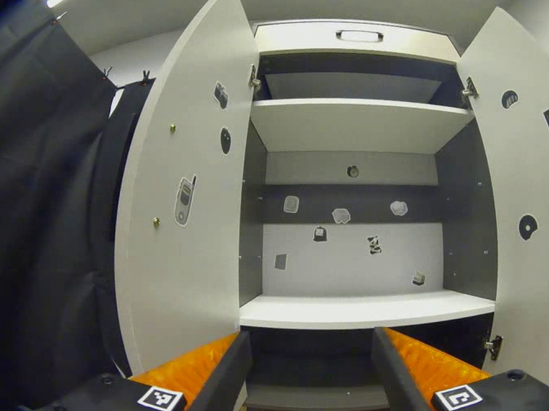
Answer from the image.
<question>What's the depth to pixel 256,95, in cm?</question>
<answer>57.9 centimeters.</answer>
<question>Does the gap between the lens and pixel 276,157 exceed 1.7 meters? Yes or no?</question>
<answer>No.</answer>
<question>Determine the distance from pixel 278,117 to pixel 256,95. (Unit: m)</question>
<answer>0.086 meters.</answer>
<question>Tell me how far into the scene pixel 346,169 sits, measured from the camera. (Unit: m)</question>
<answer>0.728 meters.</answer>
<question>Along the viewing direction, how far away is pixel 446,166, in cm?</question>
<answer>60.2 centimeters.</answer>
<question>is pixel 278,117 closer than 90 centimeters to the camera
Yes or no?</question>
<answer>Yes.</answer>
